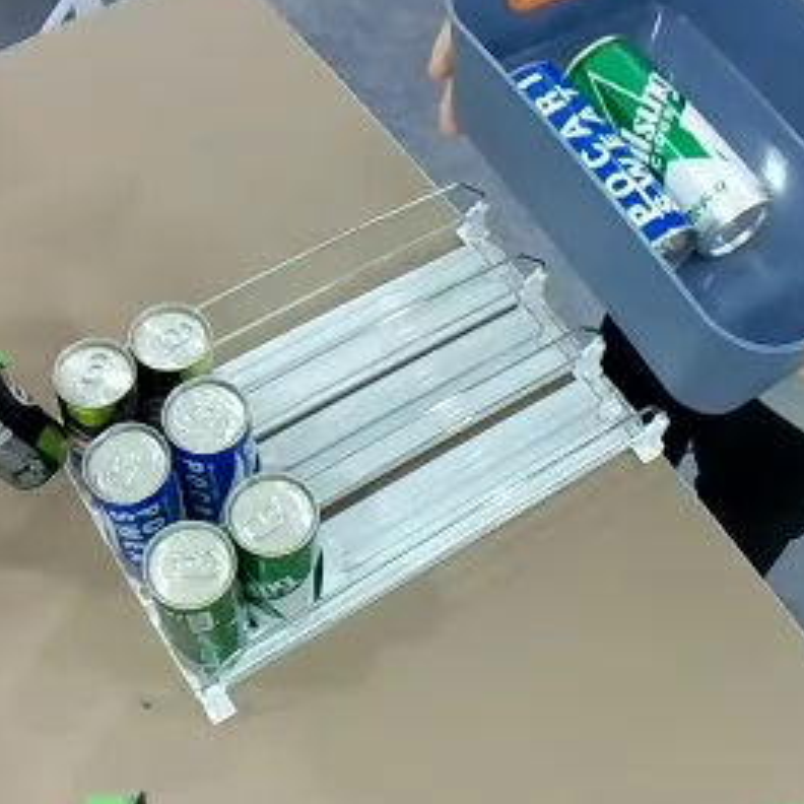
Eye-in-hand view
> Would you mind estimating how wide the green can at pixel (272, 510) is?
The green can at pixel (272, 510): about 4.6 centimeters.
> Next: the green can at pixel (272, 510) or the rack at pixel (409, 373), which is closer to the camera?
The green can is closer.
